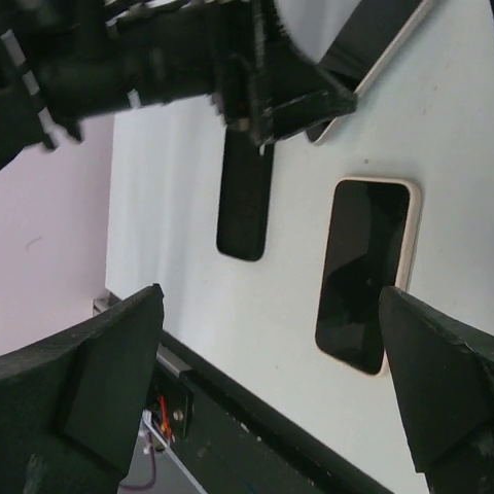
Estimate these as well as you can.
Operator: Measure the gap from the fingertips to the phone @ (376,211). A rough figure will do. Tell me briefly.
Robot: The phone @ (376,211) sits 18 centimeters from the gripper's fingertips.
